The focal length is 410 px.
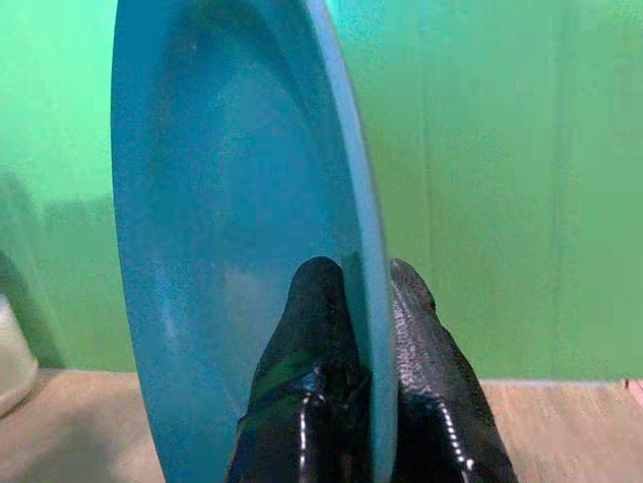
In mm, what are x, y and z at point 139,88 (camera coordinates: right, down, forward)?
(-74, -62, 166)

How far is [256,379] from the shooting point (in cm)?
6.8

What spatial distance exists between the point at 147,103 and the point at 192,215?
50 millimetres

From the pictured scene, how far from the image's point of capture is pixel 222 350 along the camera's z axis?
184 mm

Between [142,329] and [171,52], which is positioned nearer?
[171,52]

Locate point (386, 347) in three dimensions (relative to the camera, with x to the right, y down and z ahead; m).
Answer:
(0.009, 0.015, 0.057)

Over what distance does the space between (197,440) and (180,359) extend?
0.037m

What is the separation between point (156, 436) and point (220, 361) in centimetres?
4.8

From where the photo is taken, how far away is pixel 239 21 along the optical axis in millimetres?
112

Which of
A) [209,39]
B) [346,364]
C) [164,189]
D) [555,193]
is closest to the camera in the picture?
[346,364]

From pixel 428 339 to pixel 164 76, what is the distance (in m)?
0.143

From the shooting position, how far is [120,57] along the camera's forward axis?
0.155 m

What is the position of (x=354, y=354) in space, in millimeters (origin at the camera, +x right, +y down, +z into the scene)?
(5, 18, 65)

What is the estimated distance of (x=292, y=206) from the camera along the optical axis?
0.380 ft

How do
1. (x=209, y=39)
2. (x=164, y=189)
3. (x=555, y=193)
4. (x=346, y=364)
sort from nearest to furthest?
(x=346, y=364), (x=209, y=39), (x=164, y=189), (x=555, y=193)

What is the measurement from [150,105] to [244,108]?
0.208ft

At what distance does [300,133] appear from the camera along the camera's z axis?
0.106 metres

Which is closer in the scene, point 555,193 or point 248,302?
point 248,302

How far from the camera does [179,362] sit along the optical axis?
0.651 ft

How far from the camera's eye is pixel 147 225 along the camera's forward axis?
0.198 meters

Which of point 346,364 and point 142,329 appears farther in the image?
point 142,329

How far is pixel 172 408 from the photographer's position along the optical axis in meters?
0.193
